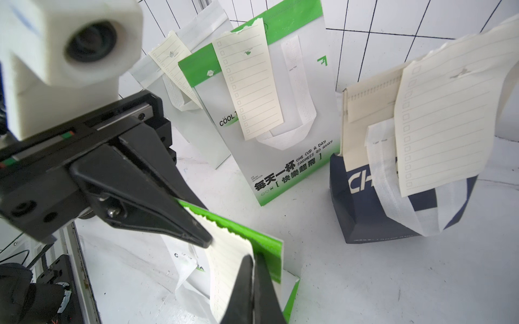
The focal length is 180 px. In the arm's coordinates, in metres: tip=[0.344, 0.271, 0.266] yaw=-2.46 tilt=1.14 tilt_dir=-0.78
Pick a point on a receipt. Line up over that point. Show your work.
Receipt: at (224, 252)
Going straight down, the gripper lands at: (287, 298)
Gap right in the picture ≈ -0.018 m
Gap up in the picture ≈ 0.008 m
Picture right, in the arm's axes = (cos(yaw), sin(yaw)) = (cos(-2.46), sin(-2.46)) = (-0.777, -0.630)
Picture up, in the arm's axes = (-sin(yaw), cos(yaw)) = (0.630, -0.777)
Move = gap right * picture right + gap up * picture up = -0.018 * (-0.777, -0.630) + 0.008 * (0.630, -0.777) = (0.019, 0.005) m
Goal = tip + move = (0.344, 0.271) + (0.019, 0.005) = (0.363, 0.276) m
Length of the move = sqrt(0.019^2 + 0.005^2) = 0.01965 m
Lined up already (within 0.02 m)? 0.01965 < 0.02, so yes
